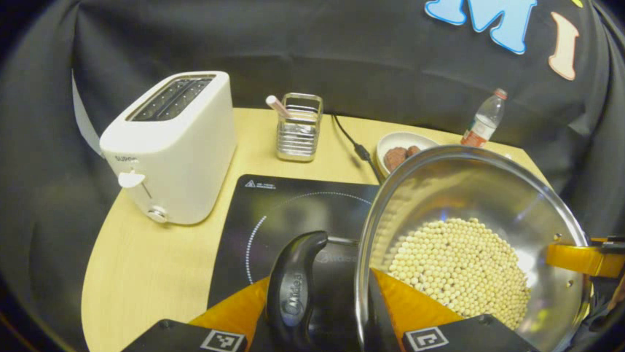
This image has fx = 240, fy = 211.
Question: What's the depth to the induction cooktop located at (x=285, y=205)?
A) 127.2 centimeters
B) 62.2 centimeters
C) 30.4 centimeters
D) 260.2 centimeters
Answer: C) 30.4 centimeters

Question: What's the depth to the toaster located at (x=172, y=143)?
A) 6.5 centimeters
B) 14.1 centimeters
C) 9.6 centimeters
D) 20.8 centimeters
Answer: D) 20.8 centimeters

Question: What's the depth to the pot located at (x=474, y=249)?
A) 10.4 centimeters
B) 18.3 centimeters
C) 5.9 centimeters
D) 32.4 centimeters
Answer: B) 18.3 centimeters

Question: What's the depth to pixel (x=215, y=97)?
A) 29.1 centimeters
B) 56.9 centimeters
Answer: A) 29.1 centimeters

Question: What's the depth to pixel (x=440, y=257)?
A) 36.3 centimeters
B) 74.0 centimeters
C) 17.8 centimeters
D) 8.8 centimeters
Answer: C) 17.8 centimeters

